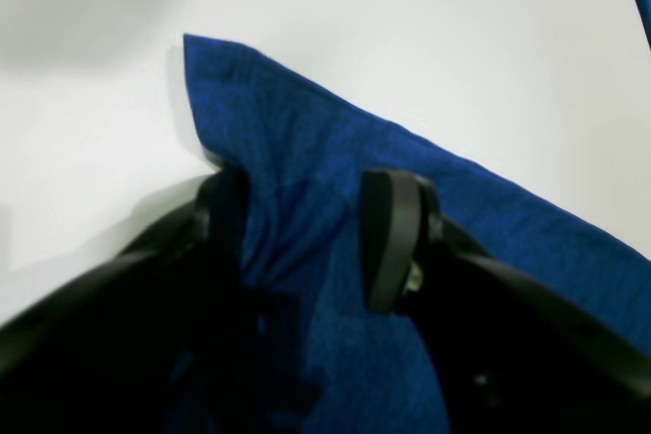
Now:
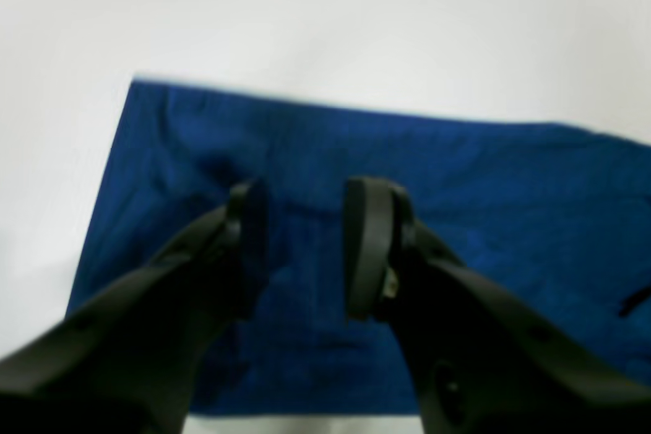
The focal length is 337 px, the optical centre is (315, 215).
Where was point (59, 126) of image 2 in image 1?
out of view
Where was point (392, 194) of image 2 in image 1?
on the gripper
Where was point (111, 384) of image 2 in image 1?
on the gripper
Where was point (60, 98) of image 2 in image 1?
out of view
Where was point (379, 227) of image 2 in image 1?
moved
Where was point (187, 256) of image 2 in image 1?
on the gripper
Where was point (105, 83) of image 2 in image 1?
out of view
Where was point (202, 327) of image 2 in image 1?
on the gripper
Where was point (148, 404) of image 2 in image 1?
on the gripper
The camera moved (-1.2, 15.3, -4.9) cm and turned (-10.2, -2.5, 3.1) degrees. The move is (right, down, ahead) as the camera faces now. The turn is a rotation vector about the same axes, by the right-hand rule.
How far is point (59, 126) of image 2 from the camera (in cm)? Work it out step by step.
Match in image 1: out of view, so can't triangulate
Depth ≈ 14.1 cm
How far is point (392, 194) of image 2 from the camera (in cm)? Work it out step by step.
Match in image 1: it moves with the camera, so can't triangulate
Depth ≈ 9.6 cm
